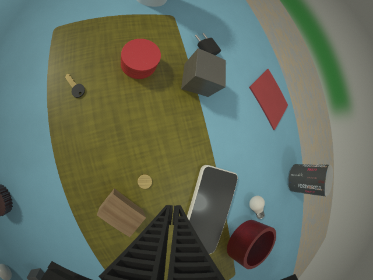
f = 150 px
How far into the scene is the block at (121, 213), counting from the camera (cm)?
approx. 14.6 centimeters

Any idea how far the bulb at (258, 206) is from the surface at (227, 114) (cm)?
approx. 17.0 centimeters

How far from the camera would you say the cylinder at (140, 58) is (cm)?
approx. 16.8 centimeters

Depth reading at the coin at (144, 181) (cm)?
approx. 18.4 centimeters

Measured from the camera, is the key at (75, 87) farther than the bulb at (258, 206)? Yes or no?
no

How far from the camera would you say the phone at (211, 204) is (cm)?
approx. 21.4 centimeters

